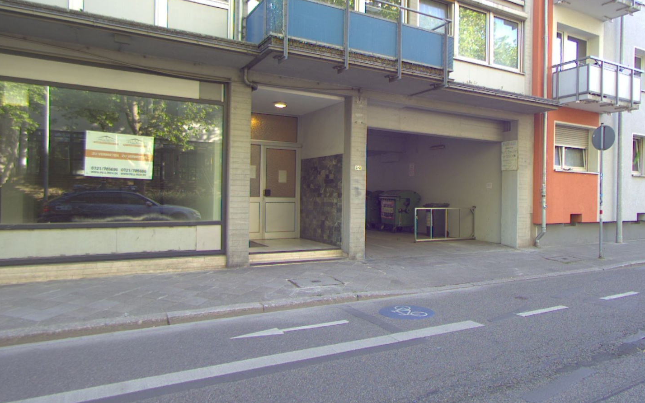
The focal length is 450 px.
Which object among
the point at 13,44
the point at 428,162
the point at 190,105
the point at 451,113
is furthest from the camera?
the point at 428,162

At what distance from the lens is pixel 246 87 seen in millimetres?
8294

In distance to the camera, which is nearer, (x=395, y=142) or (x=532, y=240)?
(x=532, y=240)

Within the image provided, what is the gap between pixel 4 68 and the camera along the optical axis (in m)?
6.79

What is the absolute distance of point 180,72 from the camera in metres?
7.90

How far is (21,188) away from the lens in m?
11.6

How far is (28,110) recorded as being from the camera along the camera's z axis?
11361mm

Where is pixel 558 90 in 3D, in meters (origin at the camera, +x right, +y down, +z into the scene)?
(6.51, -2.94, 11.82)

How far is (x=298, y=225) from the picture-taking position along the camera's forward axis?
11.6 metres

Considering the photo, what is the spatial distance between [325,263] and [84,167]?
4.40 meters

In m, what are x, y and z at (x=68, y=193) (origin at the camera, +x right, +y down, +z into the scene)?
(-10.70, -0.36, 19.46)

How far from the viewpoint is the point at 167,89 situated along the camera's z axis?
7830 mm

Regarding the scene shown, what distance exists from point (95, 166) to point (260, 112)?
15.0 feet

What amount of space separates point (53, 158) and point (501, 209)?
1771 centimetres

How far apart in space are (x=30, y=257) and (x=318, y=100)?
20.0ft

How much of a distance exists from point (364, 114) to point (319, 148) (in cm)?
131

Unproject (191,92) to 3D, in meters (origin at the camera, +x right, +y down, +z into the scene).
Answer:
(-2.31, -1.87, 8.03)

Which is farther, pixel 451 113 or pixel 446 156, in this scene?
pixel 446 156

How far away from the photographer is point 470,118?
11757 mm

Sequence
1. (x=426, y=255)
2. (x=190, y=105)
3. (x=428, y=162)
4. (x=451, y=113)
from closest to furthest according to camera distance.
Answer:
(x=190, y=105), (x=426, y=255), (x=451, y=113), (x=428, y=162)

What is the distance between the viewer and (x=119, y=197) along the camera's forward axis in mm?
20313

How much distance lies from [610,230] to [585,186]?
2.16 metres

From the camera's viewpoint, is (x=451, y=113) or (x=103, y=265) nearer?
(x=103, y=265)
